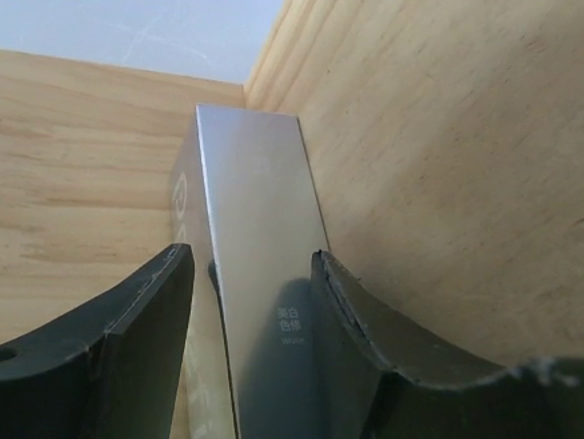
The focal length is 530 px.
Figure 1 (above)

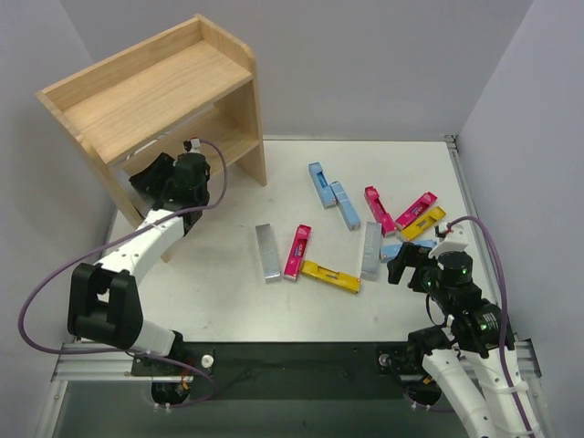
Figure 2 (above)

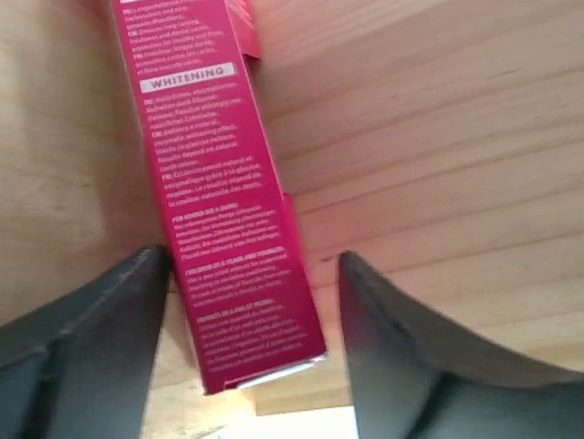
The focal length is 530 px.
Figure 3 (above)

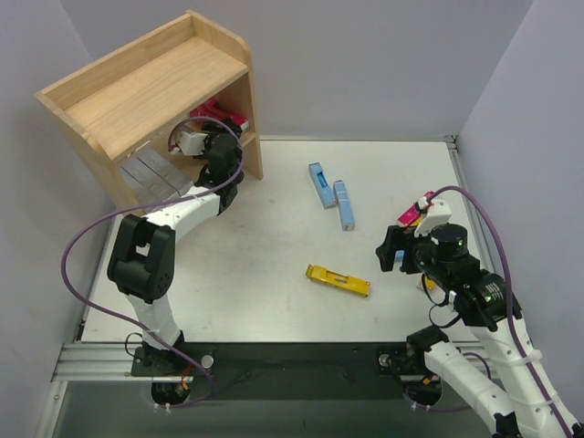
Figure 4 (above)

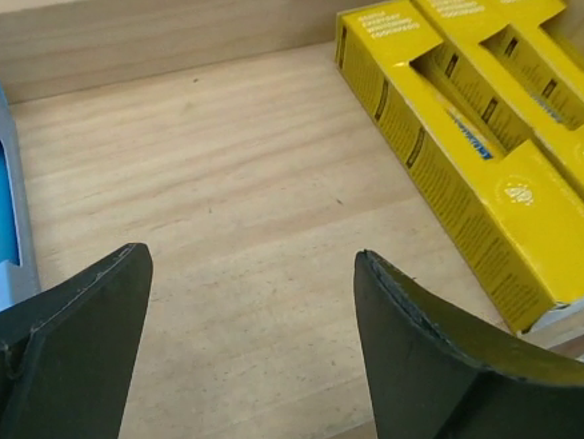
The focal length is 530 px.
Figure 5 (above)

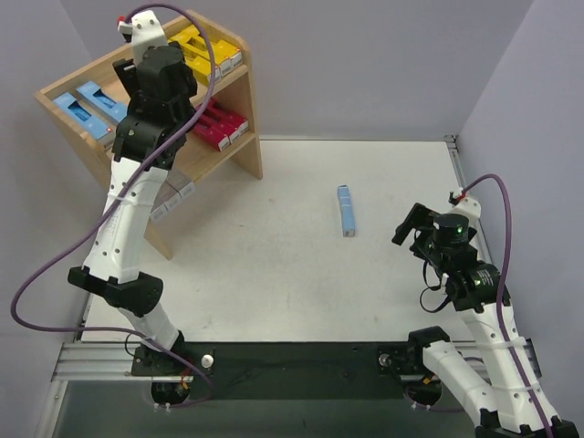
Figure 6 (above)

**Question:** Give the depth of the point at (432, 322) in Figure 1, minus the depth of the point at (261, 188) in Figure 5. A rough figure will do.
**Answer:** -11 centimetres.

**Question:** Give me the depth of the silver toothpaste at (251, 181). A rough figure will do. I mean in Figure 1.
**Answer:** 17 centimetres.

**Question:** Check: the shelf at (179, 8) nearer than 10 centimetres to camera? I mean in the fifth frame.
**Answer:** No.

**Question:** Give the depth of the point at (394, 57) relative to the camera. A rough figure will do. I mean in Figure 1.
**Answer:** 14 centimetres.

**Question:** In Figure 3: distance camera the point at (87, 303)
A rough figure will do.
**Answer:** 10 centimetres.

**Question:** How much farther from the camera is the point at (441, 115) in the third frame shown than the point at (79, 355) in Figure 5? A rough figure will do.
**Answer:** 10 centimetres.

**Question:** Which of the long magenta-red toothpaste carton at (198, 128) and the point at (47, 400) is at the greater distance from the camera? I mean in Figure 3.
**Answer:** The long magenta-red toothpaste carton at (198, 128).

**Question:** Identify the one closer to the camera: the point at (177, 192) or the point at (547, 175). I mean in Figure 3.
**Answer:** The point at (177, 192).

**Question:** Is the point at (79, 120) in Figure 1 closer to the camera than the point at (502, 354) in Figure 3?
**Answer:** No.

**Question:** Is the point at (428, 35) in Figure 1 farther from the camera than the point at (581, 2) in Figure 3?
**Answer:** No.

